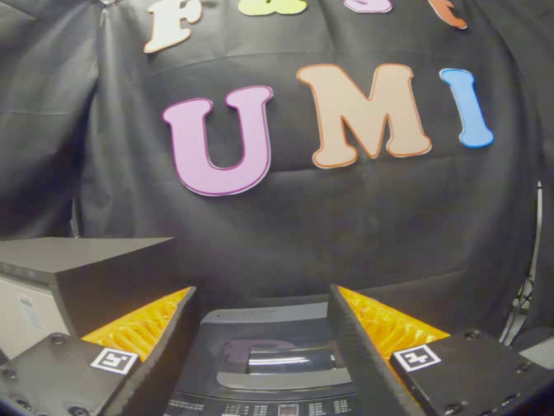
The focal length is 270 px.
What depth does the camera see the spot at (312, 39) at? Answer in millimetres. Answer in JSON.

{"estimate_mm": 595}

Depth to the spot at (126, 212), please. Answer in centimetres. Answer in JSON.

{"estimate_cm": 60.4}

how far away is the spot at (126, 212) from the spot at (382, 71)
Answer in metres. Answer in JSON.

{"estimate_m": 0.789}

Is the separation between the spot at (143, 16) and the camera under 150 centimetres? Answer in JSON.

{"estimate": true}

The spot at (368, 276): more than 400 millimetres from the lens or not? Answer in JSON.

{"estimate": true}

